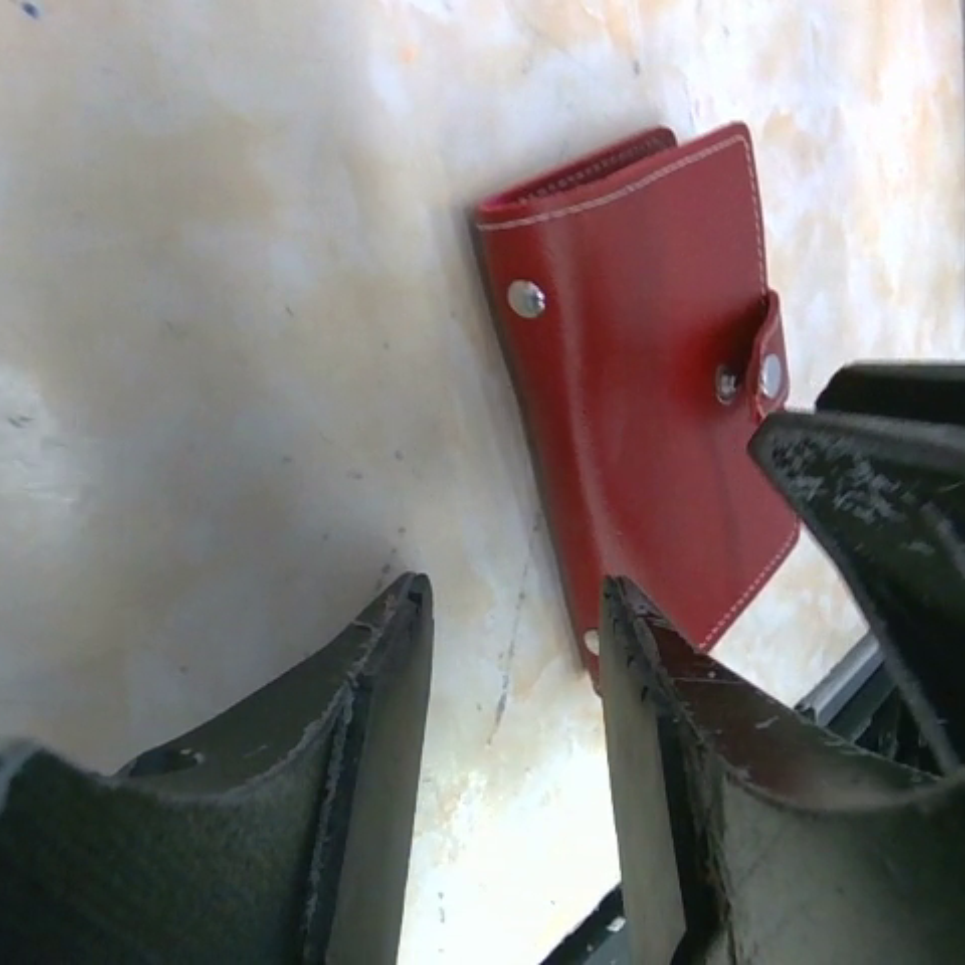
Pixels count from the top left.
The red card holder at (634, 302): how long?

11.1 cm

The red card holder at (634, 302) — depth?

16.3 cm

